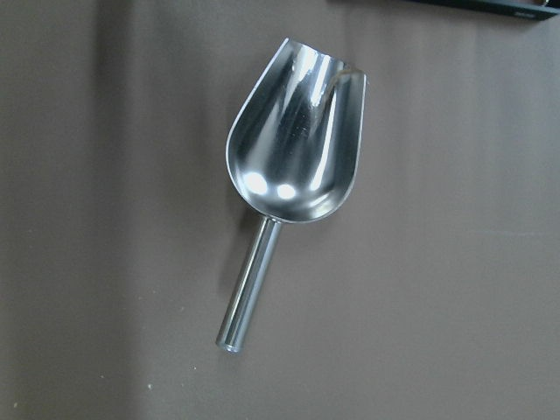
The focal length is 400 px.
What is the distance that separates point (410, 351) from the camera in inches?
13.87

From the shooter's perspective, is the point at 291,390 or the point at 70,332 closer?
the point at 70,332

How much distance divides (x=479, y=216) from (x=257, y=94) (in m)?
0.223

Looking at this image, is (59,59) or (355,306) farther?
(355,306)

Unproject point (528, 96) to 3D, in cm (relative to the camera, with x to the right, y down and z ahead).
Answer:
(22.3, -10.1, 36.4)

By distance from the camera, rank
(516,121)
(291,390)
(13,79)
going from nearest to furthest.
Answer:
(13,79) → (291,390) → (516,121)

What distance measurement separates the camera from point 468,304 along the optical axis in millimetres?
360

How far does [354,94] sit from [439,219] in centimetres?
13.3

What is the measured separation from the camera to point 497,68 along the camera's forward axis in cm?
35.8

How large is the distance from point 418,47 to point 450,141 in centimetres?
8.5

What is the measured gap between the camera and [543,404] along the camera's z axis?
376 mm

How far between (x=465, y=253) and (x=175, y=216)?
251mm

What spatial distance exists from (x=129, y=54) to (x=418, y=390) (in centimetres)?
36.6

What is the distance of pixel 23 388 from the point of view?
0.988 ft

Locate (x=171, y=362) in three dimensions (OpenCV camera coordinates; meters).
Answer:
(-0.087, 0.121, 0.319)

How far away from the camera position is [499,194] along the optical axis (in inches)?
14.25

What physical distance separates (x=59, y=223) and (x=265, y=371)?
0.649 feet

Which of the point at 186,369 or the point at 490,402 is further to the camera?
the point at 490,402

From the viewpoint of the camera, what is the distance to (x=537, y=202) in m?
0.369

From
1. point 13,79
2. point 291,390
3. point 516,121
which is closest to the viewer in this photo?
point 13,79

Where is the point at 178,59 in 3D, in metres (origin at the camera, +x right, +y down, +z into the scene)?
(-0.080, -0.115, 0.313)

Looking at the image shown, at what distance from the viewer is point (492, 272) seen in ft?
1.192

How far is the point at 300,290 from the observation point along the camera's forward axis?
334mm
